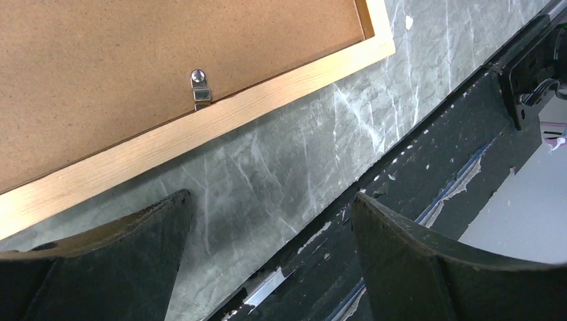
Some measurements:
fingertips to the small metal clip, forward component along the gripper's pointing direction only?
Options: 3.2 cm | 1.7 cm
3.2 cm
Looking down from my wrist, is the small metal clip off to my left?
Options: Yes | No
Yes
